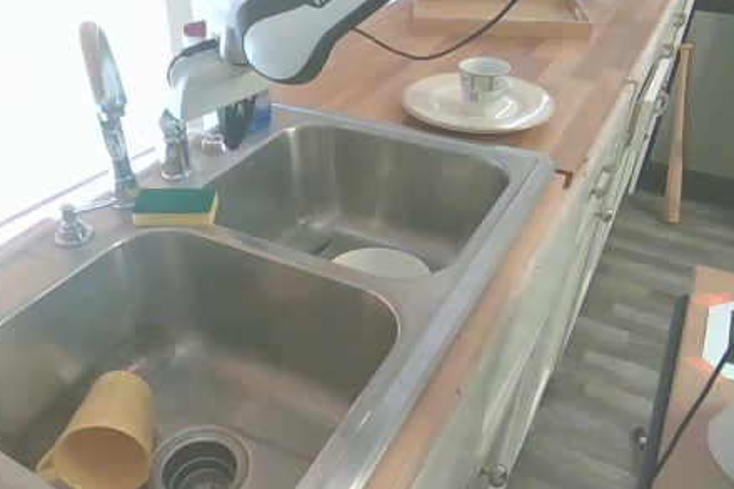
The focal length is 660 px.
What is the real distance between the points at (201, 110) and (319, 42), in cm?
23.5
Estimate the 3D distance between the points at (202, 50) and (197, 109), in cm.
7.3
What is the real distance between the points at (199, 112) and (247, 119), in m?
0.10
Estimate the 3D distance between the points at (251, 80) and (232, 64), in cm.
4.6
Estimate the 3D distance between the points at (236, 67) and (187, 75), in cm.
6.5
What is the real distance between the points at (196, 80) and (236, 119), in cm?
11.3
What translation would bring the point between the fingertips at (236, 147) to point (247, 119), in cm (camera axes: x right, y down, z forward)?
2.0, -3.2, -4.5
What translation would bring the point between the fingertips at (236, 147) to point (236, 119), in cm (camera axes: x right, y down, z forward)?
0.5, -2.9, -6.0
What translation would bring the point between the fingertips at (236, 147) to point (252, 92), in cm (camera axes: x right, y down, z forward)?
2.9, -5.9, -8.6
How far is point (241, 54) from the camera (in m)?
0.76
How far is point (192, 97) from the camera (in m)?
0.78
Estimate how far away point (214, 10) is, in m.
0.74
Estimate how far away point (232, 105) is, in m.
0.85
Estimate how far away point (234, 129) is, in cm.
88.3
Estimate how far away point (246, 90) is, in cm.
83.5
